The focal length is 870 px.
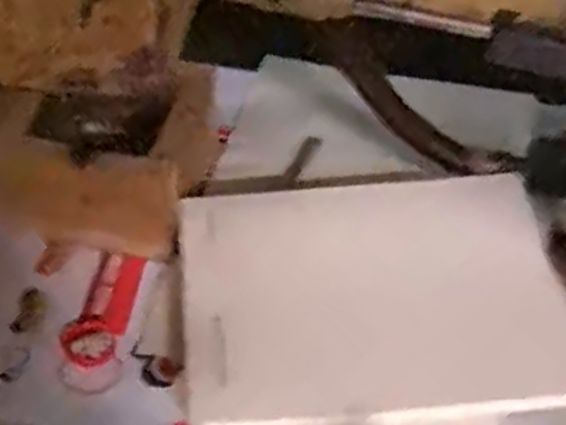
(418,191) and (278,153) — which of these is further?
(278,153)

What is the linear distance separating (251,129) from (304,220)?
13.3 centimetres

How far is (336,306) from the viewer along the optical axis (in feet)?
1.815

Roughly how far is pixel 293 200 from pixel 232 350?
10.3 centimetres

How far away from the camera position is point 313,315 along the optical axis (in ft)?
1.809

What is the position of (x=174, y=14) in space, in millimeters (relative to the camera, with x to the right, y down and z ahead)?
(-67, -123, 542)

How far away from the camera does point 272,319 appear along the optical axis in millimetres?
546

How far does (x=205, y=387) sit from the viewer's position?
52.4 centimetres

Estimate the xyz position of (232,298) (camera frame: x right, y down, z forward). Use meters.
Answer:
(-0.032, 0.054, 0.545)

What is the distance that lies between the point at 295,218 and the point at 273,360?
0.091 meters

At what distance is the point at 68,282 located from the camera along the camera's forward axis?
55.4cm

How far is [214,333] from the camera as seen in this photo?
536 millimetres

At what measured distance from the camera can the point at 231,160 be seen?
65.3 cm

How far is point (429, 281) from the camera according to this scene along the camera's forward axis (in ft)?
1.814

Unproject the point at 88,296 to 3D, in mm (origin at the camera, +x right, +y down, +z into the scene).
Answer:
(-125, 54, 549)

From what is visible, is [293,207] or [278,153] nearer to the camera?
[293,207]

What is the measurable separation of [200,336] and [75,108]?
6.52 inches

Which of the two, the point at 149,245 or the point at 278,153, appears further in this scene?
the point at 278,153

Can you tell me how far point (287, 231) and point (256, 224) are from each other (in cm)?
2.0

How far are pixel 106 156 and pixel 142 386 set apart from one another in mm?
154

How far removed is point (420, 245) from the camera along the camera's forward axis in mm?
556
